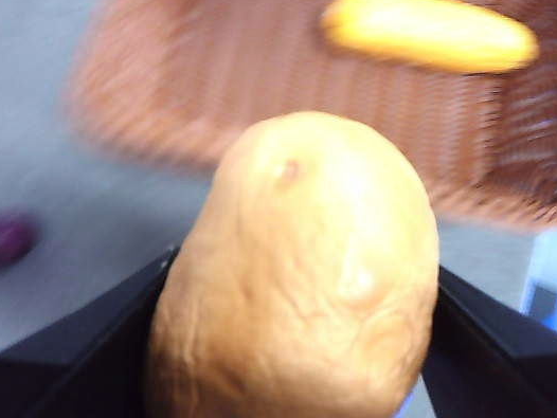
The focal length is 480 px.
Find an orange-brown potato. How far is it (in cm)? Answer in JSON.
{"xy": [299, 280], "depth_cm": 7.8}
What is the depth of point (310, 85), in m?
0.372
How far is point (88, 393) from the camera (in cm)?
8.1
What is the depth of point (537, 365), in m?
0.071
